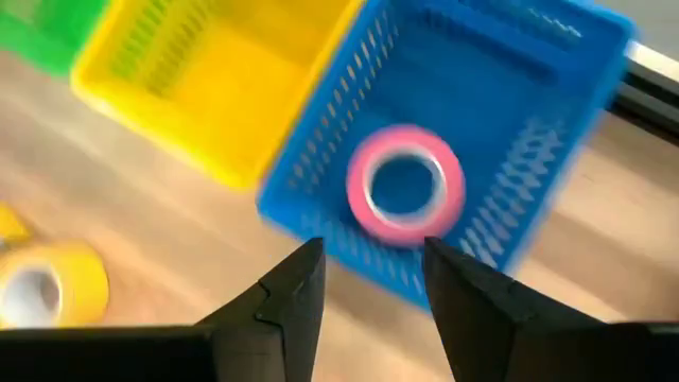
(1) If the image were rotated a full 360 degrees, which side would the yellow basket seen at (198,69) be on, left or right?
Solution: Left.
(2) To move the blue basket seen at (491,70) away from the middle of the image, do I slide it left or right?
Solution: Right.
